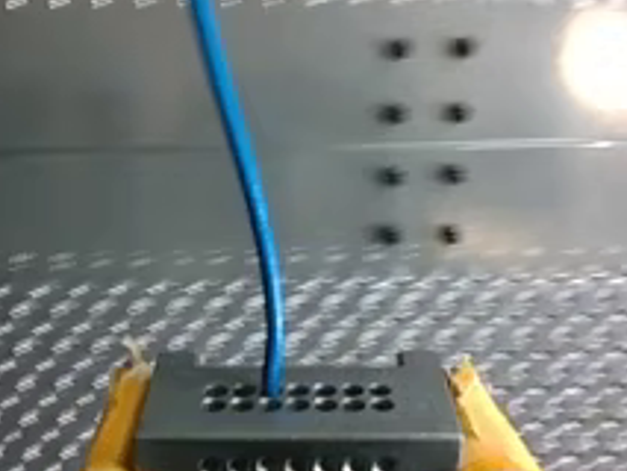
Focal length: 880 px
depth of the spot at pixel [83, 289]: 45.0 cm.
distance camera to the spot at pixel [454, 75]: 43.2 cm.
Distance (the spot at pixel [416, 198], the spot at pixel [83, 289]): 17.6 cm.
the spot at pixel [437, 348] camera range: 46.4 cm.
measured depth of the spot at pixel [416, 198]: 44.5 cm.
